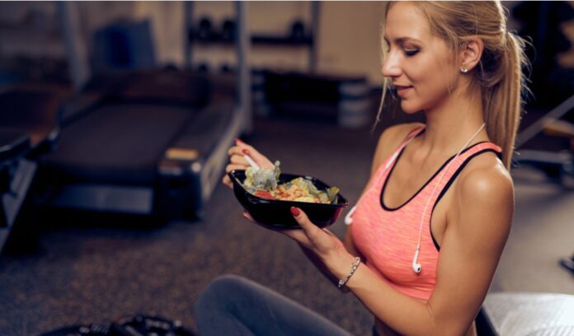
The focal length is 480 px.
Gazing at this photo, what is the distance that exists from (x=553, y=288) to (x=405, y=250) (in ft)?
4.47

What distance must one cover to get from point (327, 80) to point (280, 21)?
4.43 ft

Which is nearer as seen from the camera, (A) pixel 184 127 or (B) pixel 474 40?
(B) pixel 474 40

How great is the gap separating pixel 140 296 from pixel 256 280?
1.56ft

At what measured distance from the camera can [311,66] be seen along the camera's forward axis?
477 cm

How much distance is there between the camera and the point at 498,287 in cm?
183

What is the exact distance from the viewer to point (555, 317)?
3.38 ft

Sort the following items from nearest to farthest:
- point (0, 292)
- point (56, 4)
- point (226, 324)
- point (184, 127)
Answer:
1. point (226, 324)
2. point (0, 292)
3. point (184, 127)
4. point (56, 4)

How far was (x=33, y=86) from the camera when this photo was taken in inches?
127

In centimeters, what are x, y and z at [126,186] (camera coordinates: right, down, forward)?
(-81, 9, 242)

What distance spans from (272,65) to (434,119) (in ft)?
13.6

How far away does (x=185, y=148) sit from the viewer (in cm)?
246

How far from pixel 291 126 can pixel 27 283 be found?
256 centimetres

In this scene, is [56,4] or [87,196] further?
[56,4]

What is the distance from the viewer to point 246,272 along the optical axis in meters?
2.10

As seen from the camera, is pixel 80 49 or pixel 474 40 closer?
pixel 474 40

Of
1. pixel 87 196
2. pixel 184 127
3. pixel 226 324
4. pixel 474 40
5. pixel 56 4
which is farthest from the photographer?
pixel 56 4

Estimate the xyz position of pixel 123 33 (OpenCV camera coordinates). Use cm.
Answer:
(-145, -120, 424)

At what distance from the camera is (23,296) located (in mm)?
1867

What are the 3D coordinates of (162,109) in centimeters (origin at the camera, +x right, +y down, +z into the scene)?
(-83, -39, 321)

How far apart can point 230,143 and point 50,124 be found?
1.18 meters

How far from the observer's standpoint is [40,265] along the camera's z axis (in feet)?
6.83

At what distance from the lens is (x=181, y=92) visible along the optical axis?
3344mm
